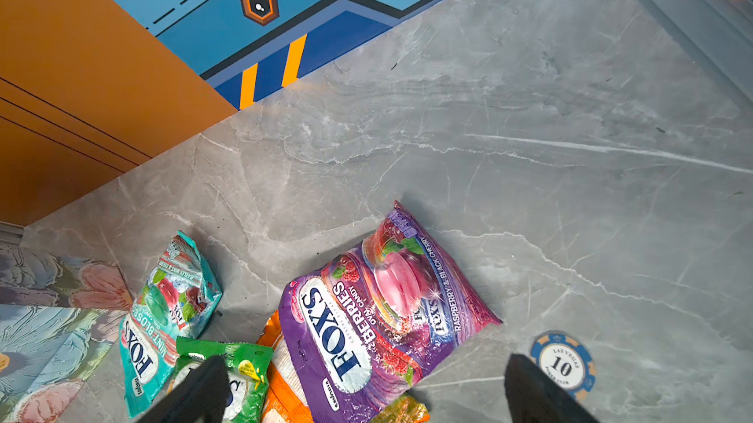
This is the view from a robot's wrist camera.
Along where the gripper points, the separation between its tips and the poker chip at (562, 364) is 0.080 metres.
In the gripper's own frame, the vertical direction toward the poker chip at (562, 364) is down.
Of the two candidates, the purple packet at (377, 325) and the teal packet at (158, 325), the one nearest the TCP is the purple packet.
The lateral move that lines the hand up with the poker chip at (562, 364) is 0.146 metres to the right.
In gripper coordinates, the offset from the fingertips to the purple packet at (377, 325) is 0.013 metres to the right, 0.112 metres down and 0.117 metres forward.
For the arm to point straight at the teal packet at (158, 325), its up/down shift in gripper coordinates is 0.199 metres down.
